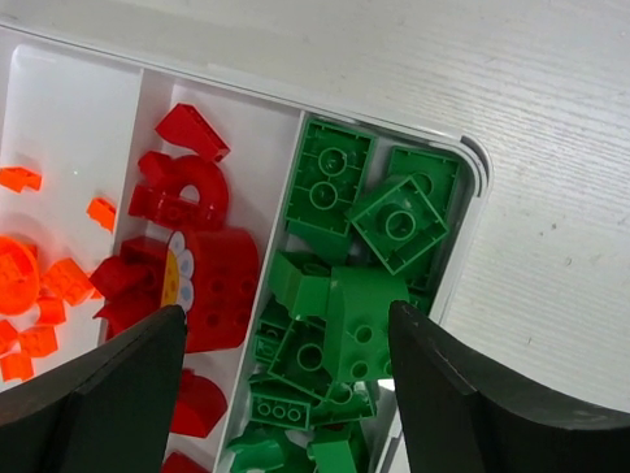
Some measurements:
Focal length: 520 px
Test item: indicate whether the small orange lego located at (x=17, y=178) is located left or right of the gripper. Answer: Left.
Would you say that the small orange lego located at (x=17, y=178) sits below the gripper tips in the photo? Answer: No.
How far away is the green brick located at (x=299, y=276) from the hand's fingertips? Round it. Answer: 0.08 meters.
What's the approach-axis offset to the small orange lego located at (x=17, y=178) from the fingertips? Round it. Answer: 0.13 meters.
